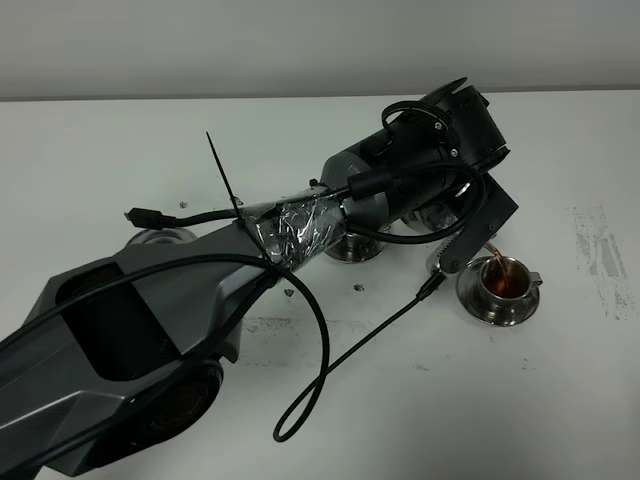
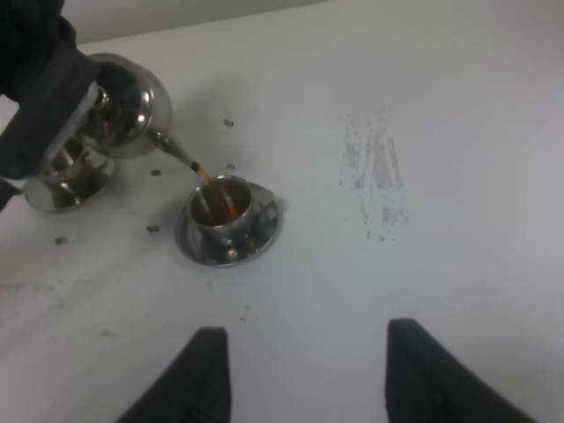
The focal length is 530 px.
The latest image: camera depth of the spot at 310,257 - 0.439 meters.
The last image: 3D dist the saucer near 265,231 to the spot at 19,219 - 0.252 meters.
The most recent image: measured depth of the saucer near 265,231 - 0.453 meters.
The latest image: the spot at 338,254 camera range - 0.436 meters.
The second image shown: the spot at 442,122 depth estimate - 0.513 meters.
